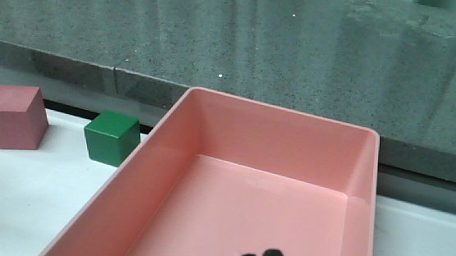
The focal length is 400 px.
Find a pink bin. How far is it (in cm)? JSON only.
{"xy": [106, 232], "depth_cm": 36.8}
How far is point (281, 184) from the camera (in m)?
0.535
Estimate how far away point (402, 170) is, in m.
0.525
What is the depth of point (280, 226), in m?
0.476
